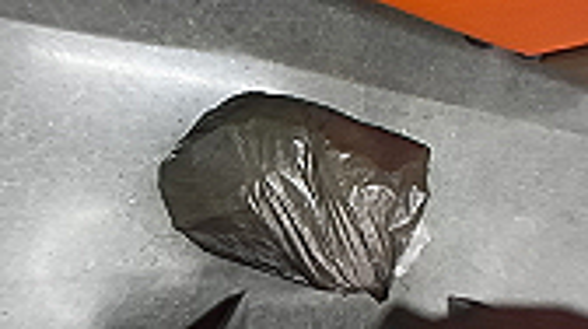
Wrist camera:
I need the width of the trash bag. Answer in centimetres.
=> 29.3 cm
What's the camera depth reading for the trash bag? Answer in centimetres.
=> 35.6 cm
